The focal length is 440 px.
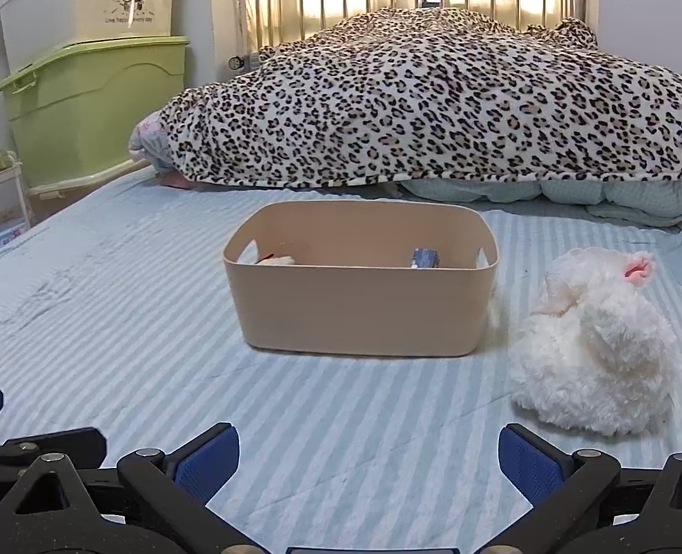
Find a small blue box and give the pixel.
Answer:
(425, 257)

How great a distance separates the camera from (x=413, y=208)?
1.952ft

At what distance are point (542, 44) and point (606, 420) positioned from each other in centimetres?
89.9

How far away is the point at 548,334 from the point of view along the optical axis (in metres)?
0.393

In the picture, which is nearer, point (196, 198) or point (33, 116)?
point (196, 198)

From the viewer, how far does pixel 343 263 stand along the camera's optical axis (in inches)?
25.16

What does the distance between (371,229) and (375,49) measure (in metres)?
0.600

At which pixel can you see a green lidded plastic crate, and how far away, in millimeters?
[95, 109], 1192 millimeters

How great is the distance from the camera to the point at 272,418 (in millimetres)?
400

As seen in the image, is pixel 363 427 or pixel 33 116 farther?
pixel 33 116

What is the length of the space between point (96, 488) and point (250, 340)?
42.5 cm

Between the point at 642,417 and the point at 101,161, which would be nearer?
the point at 642,417

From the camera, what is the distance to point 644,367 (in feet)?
0.954

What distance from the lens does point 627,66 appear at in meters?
0.703

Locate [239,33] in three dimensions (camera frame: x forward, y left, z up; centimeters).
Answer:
(173.8, 47.0, 110.8)

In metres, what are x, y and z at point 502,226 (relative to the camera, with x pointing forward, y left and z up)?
(0.801, -0.306, 0.102)

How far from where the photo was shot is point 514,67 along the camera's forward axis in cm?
79.9

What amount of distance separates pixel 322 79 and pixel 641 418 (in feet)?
3.064

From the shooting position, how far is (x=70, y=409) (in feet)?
1.363
